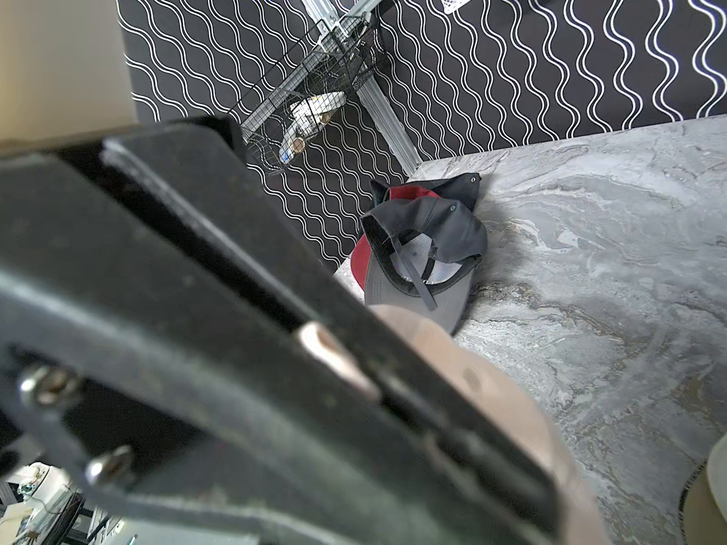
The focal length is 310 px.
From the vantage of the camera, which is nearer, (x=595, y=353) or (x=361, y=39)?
(x=595, y=353)

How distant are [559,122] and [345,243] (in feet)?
1.779

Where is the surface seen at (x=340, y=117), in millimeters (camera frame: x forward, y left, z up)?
(841, 70, 404)

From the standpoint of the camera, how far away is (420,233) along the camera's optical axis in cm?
59.3

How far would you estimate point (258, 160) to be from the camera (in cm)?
72.1

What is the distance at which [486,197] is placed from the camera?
0.649m

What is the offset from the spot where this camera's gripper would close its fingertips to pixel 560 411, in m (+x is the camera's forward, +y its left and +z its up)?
(0.261, -0.217, -0.087)

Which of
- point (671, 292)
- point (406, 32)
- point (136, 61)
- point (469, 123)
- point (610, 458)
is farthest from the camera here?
point (469, 123)

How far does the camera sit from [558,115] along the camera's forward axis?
2.050 ft

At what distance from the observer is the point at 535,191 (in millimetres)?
580

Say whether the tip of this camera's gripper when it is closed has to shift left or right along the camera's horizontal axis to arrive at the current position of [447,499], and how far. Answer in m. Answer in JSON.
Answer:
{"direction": "right", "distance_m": 0.025}

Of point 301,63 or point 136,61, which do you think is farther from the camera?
point 301,63

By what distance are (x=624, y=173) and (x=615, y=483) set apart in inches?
15.73

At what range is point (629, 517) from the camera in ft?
0.938

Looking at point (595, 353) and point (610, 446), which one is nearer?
point (610, 446)

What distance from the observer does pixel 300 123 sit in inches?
25.07

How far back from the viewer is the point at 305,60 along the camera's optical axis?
0.730m

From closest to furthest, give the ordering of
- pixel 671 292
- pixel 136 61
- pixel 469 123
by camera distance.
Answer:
pixel 671 292
pixel 136 61
pixel 469 123

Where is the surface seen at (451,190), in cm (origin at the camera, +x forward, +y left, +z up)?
(67.2, -18.0, 16.2)

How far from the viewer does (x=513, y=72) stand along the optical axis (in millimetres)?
618

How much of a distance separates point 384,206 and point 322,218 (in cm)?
35.7

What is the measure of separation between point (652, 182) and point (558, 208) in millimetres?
104

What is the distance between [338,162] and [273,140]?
0.665 ft

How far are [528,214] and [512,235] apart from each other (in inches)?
1.83

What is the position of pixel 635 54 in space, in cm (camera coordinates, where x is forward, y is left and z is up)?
(50.0, -39.1, 29.8)

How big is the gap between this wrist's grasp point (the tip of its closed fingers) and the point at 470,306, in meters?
0.446

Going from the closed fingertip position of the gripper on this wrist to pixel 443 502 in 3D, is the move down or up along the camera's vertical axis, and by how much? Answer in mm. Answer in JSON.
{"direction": "up", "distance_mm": 18}
